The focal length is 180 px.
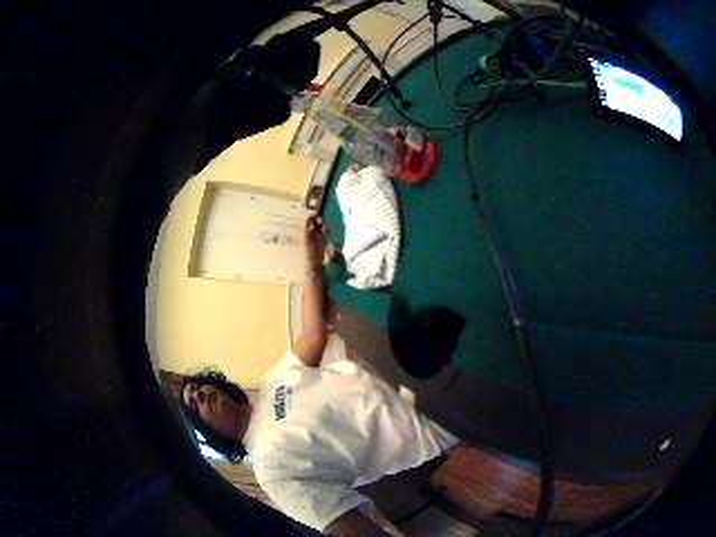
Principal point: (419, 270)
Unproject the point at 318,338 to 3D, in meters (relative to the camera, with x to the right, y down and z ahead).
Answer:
(-0.334, 0.225, 0.520)

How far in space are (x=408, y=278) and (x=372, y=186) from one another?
0.194 metres

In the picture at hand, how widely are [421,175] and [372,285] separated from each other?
8.03 inches

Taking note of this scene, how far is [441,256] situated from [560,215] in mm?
153

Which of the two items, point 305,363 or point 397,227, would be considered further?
point 305,363

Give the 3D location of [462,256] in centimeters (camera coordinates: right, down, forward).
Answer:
(5.1, -1.8, 21.9)

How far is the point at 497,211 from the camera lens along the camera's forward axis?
0.194 metres

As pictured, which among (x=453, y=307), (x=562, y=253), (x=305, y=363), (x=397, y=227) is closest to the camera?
(x=562, y=253)

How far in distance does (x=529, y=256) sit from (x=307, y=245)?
0.500 meters

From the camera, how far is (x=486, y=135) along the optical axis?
211mm

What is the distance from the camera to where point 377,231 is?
31.9 cm

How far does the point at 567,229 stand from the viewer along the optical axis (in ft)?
0.438

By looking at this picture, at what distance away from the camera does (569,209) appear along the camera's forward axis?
0.431 feet

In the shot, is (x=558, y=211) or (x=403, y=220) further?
(x=403, y=220)

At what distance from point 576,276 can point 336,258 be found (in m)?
0.610

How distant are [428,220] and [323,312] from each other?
1.506 feet

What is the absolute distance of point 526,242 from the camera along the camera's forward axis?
16.6 cm

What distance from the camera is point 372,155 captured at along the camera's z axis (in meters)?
0.227

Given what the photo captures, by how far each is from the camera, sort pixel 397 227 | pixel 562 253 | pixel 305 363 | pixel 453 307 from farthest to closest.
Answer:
pixel 305 363 → pixel 397 227 → pixel 453 307 → pixel 562 253

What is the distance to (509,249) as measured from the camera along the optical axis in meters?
0.180

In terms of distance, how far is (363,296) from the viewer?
32.1 cm

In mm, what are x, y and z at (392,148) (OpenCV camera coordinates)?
(-40, -179, 229)

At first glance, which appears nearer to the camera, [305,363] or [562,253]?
[562,253]
